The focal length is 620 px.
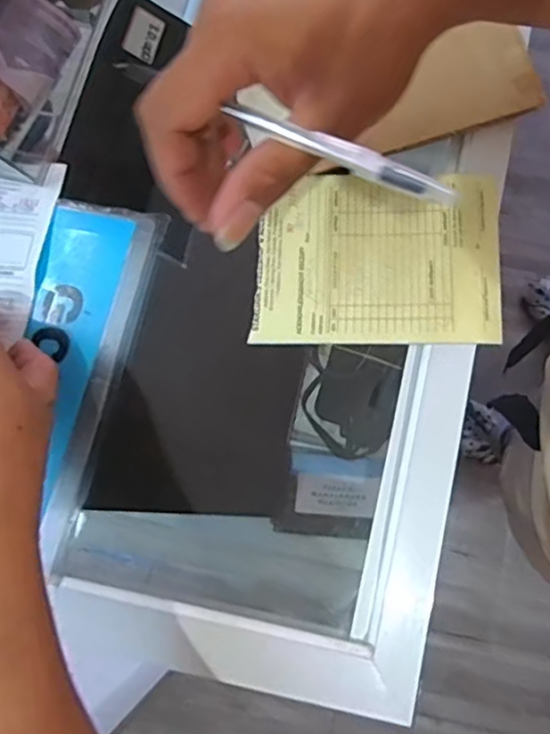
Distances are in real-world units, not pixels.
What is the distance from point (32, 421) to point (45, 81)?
0.21m

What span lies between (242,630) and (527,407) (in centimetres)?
31.9

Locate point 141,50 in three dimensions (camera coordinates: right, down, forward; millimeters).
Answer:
(-104, -250, 476)

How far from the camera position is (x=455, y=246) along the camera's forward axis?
352mm

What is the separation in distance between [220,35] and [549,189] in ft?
4.41

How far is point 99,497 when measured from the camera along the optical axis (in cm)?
50.5

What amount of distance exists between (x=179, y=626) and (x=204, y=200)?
0.23 meters

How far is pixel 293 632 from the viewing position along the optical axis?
358 mm

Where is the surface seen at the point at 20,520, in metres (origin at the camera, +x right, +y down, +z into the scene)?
(-0.100, 0.057, 0.293)

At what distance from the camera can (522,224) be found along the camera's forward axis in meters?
1.34

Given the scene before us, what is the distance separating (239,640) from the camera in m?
0.36

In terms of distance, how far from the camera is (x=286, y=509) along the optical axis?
0.60 metres

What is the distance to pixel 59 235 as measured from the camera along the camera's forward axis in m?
0.40

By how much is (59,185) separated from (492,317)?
27.9 cm

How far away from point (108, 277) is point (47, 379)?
0.07 m

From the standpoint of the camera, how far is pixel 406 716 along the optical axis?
1.123 feet

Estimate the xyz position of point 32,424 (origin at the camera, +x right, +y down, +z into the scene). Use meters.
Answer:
(-0.106, 0.021, 0.317)

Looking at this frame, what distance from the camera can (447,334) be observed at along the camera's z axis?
1.145ft
